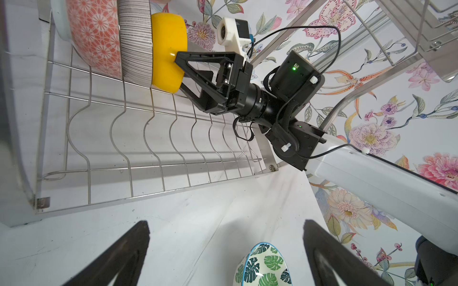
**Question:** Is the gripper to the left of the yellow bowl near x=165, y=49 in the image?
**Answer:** No

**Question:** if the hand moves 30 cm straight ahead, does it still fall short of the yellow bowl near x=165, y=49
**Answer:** No

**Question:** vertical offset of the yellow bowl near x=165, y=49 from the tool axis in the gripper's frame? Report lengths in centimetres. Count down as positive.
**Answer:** -9.1

